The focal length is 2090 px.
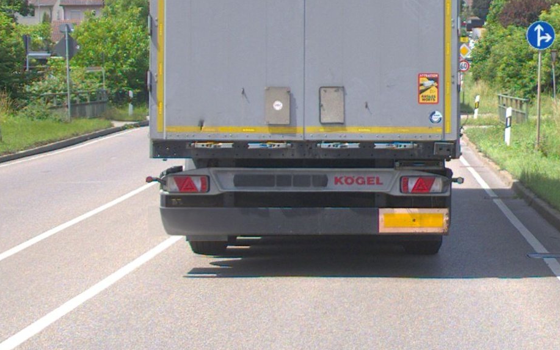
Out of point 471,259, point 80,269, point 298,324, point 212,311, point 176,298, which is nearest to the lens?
point 298,324

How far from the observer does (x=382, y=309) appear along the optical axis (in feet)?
49.9

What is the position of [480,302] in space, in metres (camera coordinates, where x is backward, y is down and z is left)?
(-15.98, 0.97, -1.53)

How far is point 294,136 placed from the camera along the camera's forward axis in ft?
54.4

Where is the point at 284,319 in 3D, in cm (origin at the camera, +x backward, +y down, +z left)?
(-1455, 100, -3)

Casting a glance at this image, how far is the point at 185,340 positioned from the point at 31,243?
8791 mm

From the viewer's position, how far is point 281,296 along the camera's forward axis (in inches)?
638

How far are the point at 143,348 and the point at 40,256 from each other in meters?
7.22

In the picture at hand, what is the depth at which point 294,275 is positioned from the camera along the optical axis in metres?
18.0

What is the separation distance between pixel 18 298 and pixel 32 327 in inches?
80.1

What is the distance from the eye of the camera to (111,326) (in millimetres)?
14009

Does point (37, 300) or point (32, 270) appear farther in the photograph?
point (32, 270)

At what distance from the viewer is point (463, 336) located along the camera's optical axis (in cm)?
1354

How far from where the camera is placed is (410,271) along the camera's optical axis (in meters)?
18.5

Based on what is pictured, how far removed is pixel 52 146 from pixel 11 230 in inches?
1015

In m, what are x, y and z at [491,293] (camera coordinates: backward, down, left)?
(-16.45, 0.93, -1.66)

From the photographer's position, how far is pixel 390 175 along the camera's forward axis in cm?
2032

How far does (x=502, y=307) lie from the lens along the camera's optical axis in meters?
16.1

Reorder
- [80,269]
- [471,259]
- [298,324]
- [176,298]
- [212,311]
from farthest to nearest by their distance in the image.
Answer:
[471,259], [80,269], [176,298], [212,311], [298,324]

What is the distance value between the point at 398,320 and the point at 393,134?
2.44 metres

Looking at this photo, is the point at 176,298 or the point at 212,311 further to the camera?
the point at 176,298

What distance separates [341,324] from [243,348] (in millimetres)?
1524

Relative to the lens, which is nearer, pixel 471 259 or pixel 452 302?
pixel 452 302
